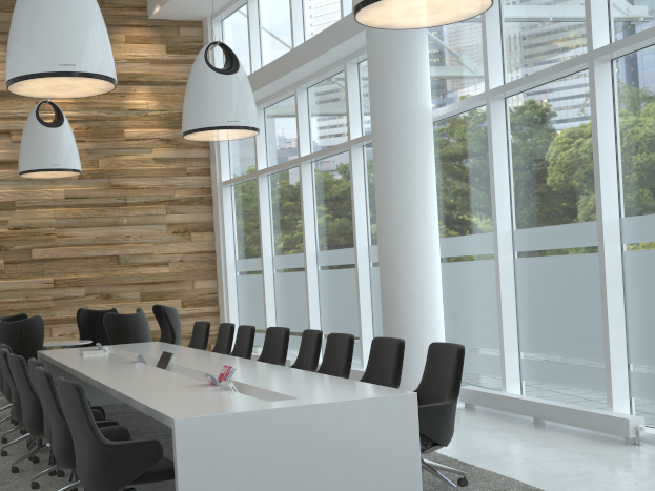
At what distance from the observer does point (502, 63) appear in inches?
376

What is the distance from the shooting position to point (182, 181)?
1657cm

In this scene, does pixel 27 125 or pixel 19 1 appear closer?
pixel 19 1

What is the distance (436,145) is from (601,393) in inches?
143

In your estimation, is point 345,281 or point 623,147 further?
point 345,281

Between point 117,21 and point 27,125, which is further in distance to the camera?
point 117,21

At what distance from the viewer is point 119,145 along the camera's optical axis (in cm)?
1619

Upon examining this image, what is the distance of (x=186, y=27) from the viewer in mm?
16725

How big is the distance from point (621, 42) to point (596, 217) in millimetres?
1419

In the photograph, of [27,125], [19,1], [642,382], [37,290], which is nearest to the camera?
[19,1]

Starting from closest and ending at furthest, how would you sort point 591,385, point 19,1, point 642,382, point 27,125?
point 19,1 < point 642,382 < point 591,385 < point 27,125

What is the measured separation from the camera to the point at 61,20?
7.04m

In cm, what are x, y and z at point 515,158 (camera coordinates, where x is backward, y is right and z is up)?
(-940, 184, 85)

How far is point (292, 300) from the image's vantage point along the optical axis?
1460 centimetres

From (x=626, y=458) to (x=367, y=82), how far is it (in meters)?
6.64

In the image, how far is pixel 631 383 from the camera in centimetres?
796

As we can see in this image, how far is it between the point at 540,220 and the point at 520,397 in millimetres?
1689

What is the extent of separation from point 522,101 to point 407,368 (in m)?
2.94

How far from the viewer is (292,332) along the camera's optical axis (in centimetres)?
1465

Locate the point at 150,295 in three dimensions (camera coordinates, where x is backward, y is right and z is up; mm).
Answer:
(-16273, -3121, -891)

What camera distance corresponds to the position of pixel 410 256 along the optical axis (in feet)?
32.5

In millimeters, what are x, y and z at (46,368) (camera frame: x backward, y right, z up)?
(-10951, -3376, -1479)

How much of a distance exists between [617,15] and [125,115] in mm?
10204
